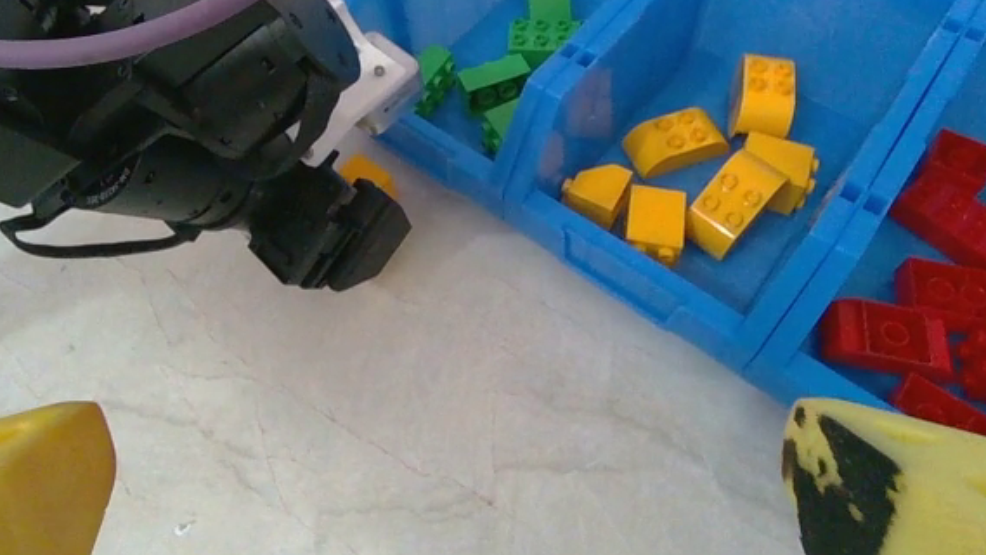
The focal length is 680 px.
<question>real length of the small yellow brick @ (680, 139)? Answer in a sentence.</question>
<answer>The length of the small yellow brick @ (680, 139) is about 58 mm.</answer>
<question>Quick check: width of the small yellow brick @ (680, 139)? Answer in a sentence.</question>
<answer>The small yellow brick @ (680, 139) is roughly 36 mm across.</answer>
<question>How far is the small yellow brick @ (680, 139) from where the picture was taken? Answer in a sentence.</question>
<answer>In this image, the depth of the small yellow brick @ (680, 139) is roughly 438 mm.</answer>
